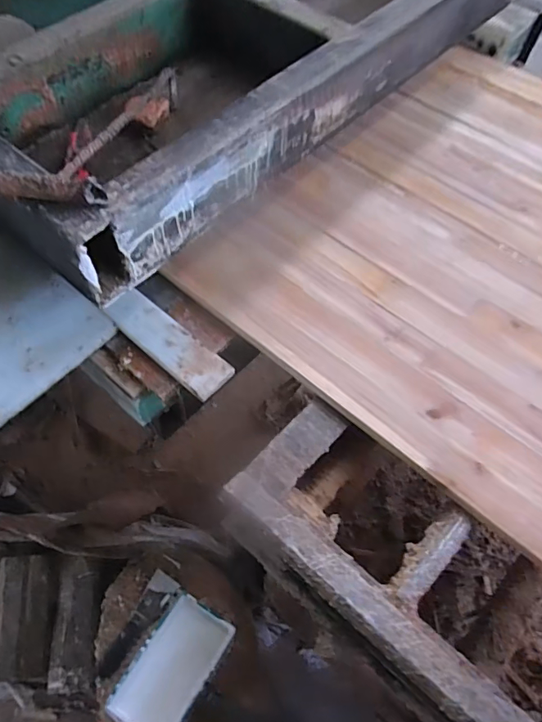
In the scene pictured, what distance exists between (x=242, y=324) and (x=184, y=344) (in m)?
0.087

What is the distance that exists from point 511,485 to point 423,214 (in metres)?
0.463

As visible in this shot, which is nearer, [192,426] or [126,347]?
[126,347]

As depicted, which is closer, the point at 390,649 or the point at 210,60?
the point at 390,649

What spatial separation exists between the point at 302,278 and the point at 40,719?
1.207 m

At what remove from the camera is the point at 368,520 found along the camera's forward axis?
4.642ft

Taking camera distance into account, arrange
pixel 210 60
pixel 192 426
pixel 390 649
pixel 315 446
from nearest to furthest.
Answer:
pixel 390 649 < pixel 315 446 < pixel 210 60 < pixel 192 426

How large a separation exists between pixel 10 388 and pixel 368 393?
18.61 inches

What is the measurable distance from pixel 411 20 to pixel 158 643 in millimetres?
991

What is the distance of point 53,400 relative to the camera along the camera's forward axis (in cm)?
156.3

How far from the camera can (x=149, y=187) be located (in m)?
0.541

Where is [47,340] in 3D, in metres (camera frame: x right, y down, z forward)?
(-0.314, -0.027, 0.667)

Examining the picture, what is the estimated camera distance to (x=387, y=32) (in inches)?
29.54

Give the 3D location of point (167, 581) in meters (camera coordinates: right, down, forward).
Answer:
(-0.192, 0.409, 0.853)

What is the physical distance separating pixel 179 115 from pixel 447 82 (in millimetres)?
648

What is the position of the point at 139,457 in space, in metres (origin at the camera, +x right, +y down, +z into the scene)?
(-0.413, 0.306, 1.478)

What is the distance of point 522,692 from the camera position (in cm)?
117.3

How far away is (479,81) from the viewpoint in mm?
1124

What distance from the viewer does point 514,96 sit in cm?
110.6

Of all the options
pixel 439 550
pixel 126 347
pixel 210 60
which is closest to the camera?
pixel 439 550

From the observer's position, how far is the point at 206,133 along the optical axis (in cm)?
59.6

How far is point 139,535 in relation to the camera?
3.500 ft

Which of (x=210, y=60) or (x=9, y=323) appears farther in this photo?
(x=210, y=60)
